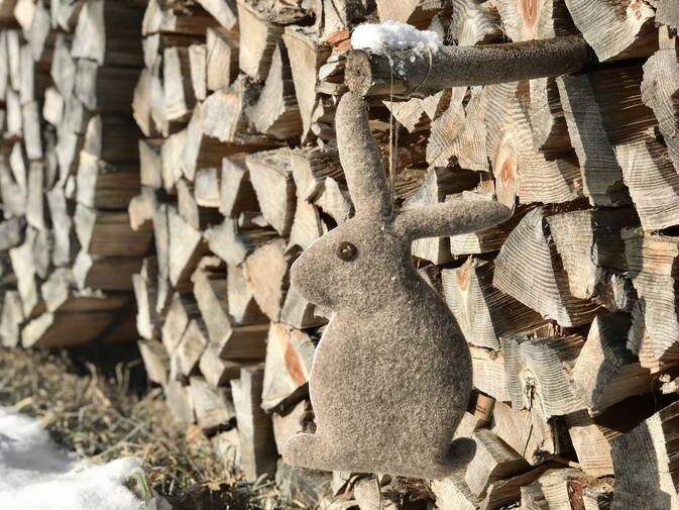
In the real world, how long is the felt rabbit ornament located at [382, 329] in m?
0.35
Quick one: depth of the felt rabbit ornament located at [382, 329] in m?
1.31
